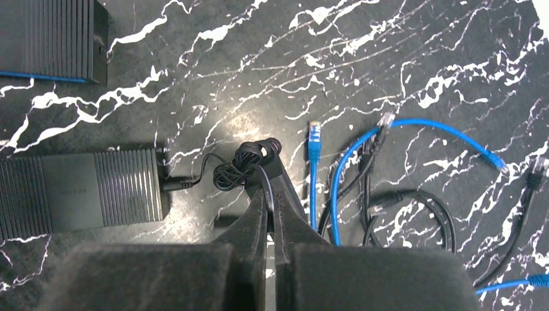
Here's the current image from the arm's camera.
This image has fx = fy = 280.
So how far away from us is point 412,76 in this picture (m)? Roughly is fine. about 0.32 metres
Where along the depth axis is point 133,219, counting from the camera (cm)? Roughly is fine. about 25 centimetres
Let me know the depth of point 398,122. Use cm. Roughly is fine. about 30 centimetres
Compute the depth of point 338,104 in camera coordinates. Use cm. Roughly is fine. about 30 centimetres
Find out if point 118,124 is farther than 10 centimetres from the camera yes
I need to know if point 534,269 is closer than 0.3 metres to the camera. no
